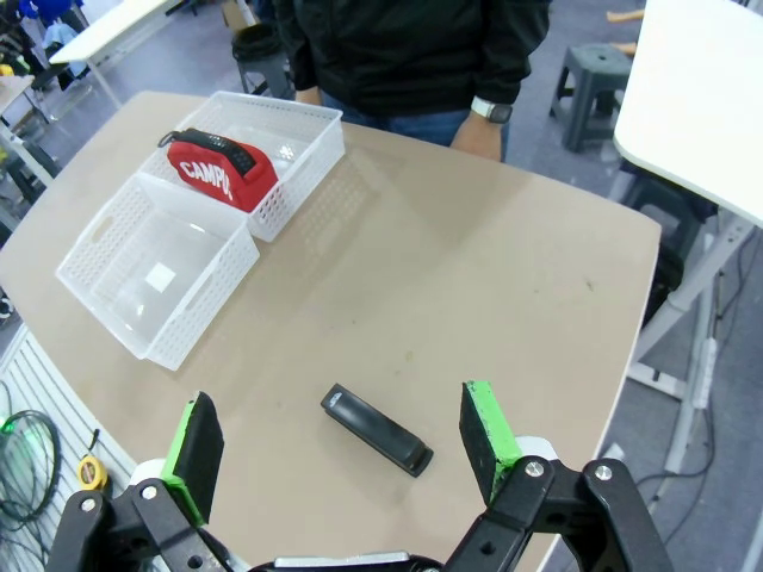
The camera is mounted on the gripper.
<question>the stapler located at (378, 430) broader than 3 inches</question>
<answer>no</answer>
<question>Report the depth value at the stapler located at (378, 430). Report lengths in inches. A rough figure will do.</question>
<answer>15 inches</answer>
